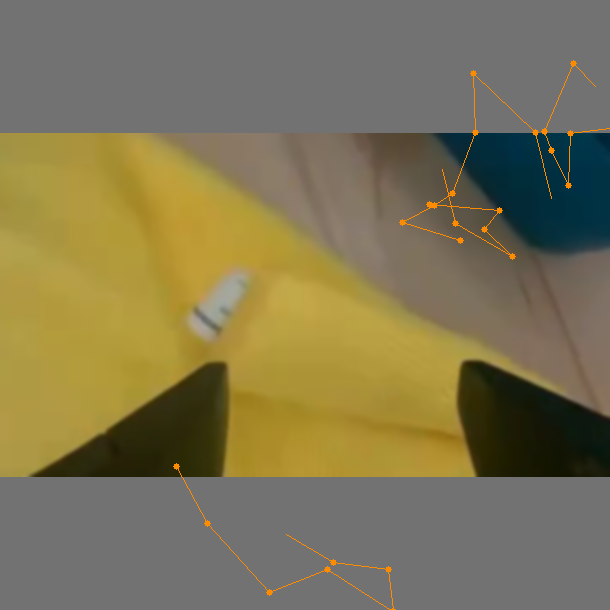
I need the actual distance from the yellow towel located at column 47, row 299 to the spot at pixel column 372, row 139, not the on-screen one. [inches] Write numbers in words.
Five inches.

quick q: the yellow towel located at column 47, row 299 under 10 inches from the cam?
Yep.

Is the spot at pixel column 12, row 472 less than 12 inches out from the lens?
Yep.

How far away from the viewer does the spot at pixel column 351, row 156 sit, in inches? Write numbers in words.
Eight inches.

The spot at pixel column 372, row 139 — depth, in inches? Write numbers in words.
Eight inches.

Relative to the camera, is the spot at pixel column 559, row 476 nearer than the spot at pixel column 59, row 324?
Yep.

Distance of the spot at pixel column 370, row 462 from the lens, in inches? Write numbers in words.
Seven inches.

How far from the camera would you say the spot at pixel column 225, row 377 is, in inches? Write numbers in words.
Four inches.

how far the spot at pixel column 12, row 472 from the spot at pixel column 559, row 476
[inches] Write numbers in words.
Six inches.

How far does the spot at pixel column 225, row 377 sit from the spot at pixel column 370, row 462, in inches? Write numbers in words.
Four inches.

